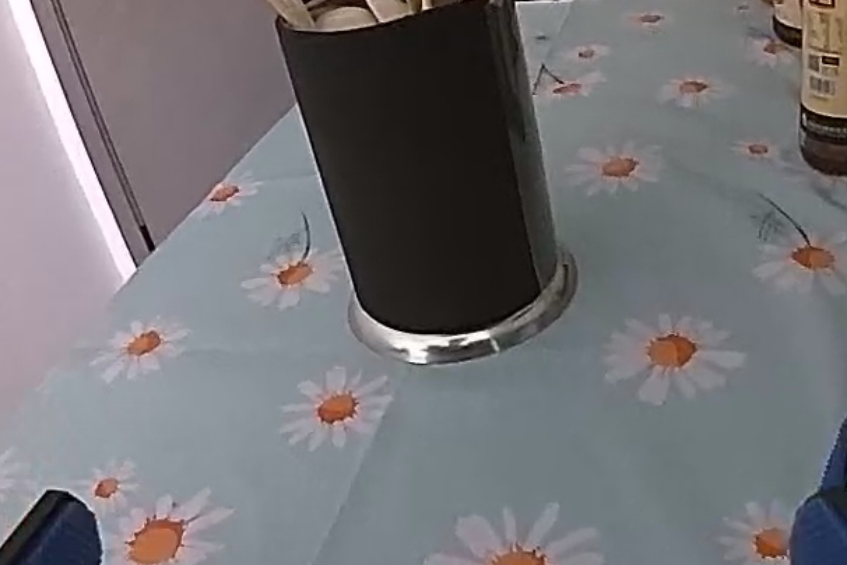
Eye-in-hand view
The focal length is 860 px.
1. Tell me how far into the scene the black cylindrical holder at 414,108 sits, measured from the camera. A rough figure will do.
The camera is 35 centimeters from the black cylindrical holder at 414,108.
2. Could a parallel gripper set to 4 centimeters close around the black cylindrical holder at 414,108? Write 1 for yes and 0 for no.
0
